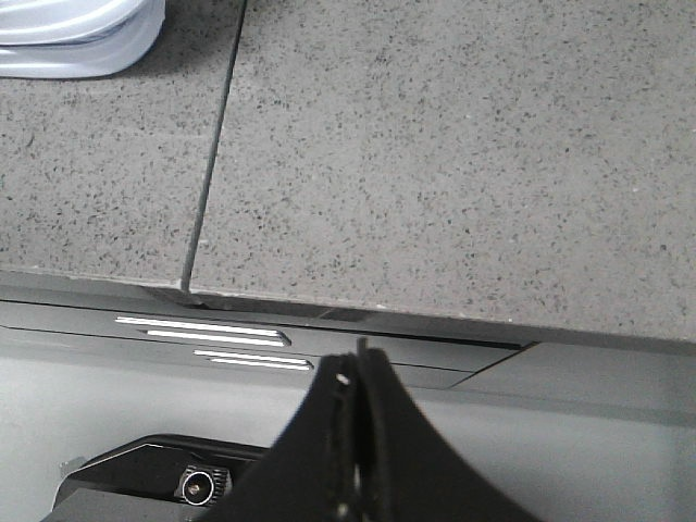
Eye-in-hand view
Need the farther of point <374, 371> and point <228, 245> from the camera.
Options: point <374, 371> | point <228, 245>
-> point <228, 245>
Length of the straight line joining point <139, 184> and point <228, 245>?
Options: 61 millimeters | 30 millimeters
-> 61 millimeters
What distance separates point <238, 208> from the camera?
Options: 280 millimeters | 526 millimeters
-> 280 millimeters
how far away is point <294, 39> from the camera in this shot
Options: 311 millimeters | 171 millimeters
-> 311 millimeters
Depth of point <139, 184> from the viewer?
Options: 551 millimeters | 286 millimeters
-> 286 millimeters
